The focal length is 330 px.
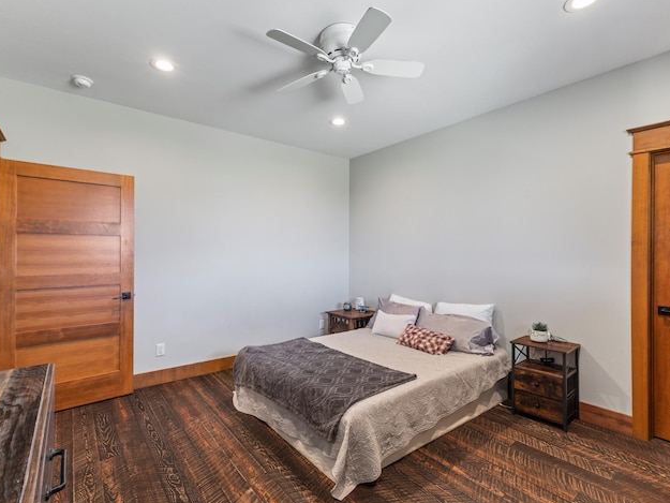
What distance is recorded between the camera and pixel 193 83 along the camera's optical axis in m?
2.85

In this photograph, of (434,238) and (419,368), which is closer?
(419,368)

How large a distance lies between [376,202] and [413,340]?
7.13 ft

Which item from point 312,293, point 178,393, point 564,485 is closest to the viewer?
point 564,485

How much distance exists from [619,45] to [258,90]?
2747mm

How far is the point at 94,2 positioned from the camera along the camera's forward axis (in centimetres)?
193

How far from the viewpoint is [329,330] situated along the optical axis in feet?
15.0

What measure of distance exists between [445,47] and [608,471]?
3018mm

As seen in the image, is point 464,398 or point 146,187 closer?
point 464,398

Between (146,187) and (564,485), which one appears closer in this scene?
(564,485)

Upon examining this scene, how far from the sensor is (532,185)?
312cm

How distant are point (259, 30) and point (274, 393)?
251cm

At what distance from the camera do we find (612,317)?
8.70 feet

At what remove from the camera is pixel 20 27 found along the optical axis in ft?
7.04

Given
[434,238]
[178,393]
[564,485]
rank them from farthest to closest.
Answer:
[434,238] > [178,393] > [564,485]

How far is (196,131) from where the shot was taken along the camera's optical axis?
378cm

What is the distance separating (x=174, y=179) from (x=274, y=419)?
8.79 ft

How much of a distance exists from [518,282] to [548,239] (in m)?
0.48

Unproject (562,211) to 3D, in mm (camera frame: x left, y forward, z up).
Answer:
(-1997, 2924, 349)

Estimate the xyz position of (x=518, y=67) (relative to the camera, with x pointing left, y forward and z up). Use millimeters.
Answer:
(-1427, 2588, 1436)

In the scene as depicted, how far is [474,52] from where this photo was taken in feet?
7.87

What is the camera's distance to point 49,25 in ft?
6.97

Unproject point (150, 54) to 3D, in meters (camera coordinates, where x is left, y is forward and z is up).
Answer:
(1.35, 2.43, 1.45)
